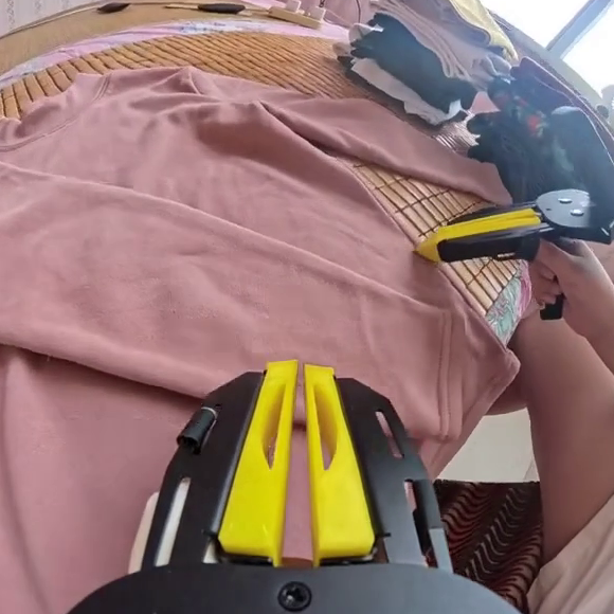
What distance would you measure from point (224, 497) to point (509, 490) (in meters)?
0.523

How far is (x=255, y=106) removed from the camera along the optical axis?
330mm

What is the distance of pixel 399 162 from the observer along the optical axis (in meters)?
0.423

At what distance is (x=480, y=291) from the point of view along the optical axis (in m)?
0.356

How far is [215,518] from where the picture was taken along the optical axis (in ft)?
0.183

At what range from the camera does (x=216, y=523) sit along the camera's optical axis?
55 mm

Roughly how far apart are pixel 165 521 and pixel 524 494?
0.515 m

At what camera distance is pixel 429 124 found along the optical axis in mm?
613

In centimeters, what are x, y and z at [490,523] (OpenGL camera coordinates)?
(28.8, -31.8, -32.5)

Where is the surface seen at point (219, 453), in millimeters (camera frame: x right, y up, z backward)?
(-25, -40, -74)

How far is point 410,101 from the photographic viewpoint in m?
0.575

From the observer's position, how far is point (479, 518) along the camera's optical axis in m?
0.353

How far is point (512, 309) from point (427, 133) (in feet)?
1.397

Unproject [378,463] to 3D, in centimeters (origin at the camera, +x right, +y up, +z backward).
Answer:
(2.0, -4.2, -7.3)

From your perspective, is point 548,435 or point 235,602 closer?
point 235,602

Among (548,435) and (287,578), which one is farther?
(548,435)

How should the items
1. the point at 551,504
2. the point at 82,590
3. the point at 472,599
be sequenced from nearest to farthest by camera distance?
the point at 472,599, the point at 82,590, the point at 551,504

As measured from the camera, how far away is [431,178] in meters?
0.454

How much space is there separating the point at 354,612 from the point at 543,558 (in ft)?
1.371

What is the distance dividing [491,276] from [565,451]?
0.257 meters

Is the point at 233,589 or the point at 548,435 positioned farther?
the point at 548,435

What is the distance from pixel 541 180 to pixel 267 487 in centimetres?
73.2

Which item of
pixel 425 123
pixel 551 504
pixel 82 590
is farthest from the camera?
pixel 425 123
